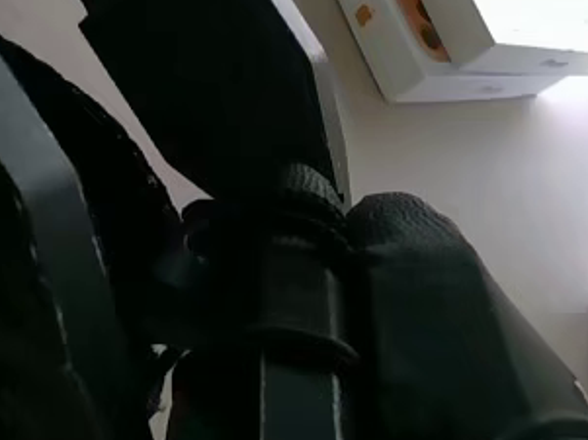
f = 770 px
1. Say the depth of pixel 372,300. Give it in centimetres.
Roughly 6.9 centimetres.
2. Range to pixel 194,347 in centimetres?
Roughly 7.0 centimetres.
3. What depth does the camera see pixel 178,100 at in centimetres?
Roughly 11.2 centimetres.
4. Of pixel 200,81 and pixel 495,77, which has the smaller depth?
Pixel 200,81.
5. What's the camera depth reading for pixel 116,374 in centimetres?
Roughly 6.8 centimetres.
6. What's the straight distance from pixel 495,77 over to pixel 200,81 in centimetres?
Roughly 32.4 centimetres.
